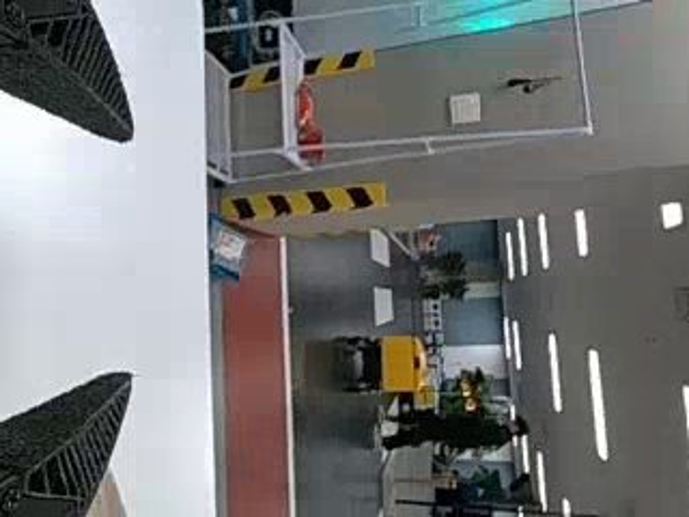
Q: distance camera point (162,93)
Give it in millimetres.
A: 454 mm
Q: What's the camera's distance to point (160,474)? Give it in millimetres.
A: 413 mm
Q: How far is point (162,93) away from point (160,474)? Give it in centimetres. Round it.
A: 36 cm
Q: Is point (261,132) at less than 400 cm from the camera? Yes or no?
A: Yes
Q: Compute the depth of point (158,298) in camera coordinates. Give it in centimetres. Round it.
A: 42 cm
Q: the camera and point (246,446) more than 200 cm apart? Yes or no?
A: Yes
